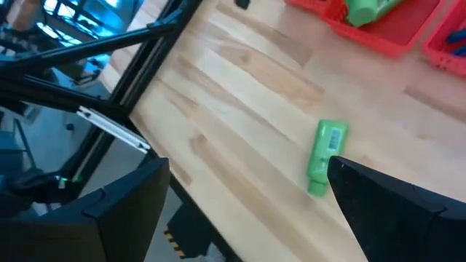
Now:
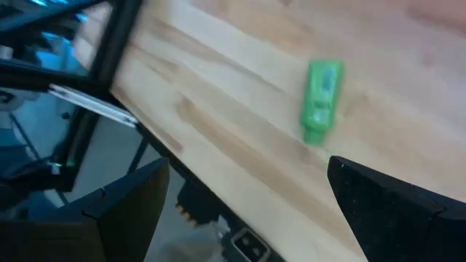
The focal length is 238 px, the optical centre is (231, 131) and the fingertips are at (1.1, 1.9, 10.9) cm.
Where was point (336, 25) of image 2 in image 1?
[345, 91]
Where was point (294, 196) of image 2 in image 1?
[293, 242]
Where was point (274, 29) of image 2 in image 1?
[289, 85]
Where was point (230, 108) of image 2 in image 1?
[241, 150]
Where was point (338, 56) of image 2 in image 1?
[345, 118]
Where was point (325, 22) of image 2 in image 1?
[335, 87]
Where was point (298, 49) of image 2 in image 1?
[310, 106]
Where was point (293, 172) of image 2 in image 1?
[295, 218]
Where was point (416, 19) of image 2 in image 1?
[414, 98]
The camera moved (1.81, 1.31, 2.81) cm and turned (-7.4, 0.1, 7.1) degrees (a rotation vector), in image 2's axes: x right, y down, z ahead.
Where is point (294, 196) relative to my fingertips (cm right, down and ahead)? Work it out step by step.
Match in image 1: (293, 242)
Lens distortion: small
Corrected for the turn = (293, 242) rotated by (7.4, -0.1, -7.1) degrees = (300, 199)
Disparity in x = 300 - 294 = 6 px, too small to triangulate
Estimated depth ≈ 30.5 cm
Right of the camera ≈ 8.1 cm
Down from the camera ≈ 8.5 cm
Offset = (right, down, depth) - fingertips = (8.1, 8.5, 30.5) - (1.1, 1.9, 10.9) = (7.0, 6.6, 19.6) cm
Would closing now pinch that exact spot? no
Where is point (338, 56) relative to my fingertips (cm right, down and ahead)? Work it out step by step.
Match in image 1: (345, 118)
Lens distortion: small
Corrected for the turn = (345, 118) rotated by (7.4, -0.1, -7.1) degrees = (342, 73)
Disparity in y = 73 - 56 = 17 px
Pixels from centre = 73 - 131 = -58 px
Depth = (focal length × move down - pixels from centre × move ahead) / disparity = (238 × 1.31 - (-58) × 2.81) / 17 = (311.78 - (-162.98)) / 17 = 474.76 / 17 = 27.9 cm
Right of the camera ≈ 12.7 cm
Down from the camera ≈ -8.9 cm
Offset = (right, down, depth) - fingertips = (12.7, -8.9, 27.9) - (1.1, 1.9, 10.9) = (11.6, -10.8, 17.0) cm
Would closing now pinch that exact spot? no
